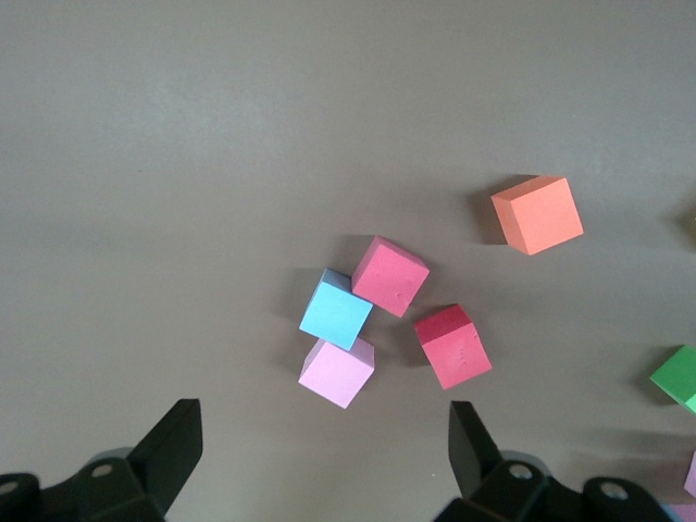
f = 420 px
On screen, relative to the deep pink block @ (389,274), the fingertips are lower.
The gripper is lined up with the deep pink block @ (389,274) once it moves 5.0 cm to the right and 2.9 cm up.
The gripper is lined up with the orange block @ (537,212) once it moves 19.7 cm to the right and 9.2 cm up.
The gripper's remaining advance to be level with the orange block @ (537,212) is 26.7 cm.
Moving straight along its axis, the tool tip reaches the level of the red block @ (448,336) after 29.1 cm.
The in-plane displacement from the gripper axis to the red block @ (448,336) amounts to 11.5 cm to the right and 4.0 cm down.
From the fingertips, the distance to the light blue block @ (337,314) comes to 28.3 cm.
